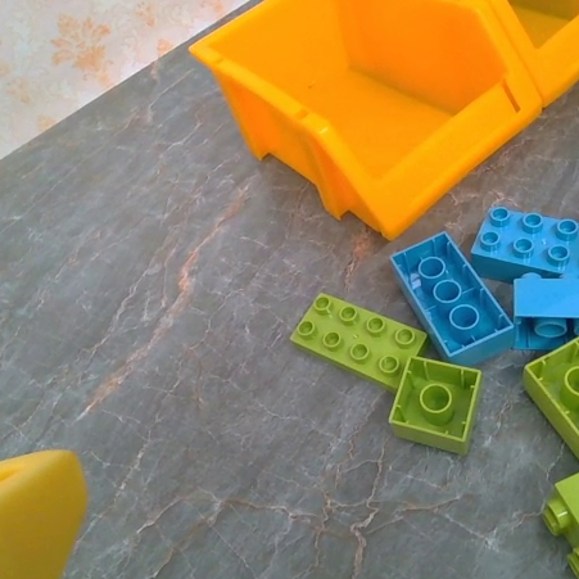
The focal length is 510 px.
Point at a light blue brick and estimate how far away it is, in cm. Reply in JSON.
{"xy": [458, 312], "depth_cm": 23.3}
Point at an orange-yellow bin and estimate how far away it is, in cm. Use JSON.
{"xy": [381, 87], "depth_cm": 37.1}
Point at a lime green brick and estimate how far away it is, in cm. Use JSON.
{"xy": [565, 521], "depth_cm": 17.1}
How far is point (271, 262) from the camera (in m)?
0.307
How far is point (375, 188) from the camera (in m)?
0.253
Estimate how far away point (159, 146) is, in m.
0.409
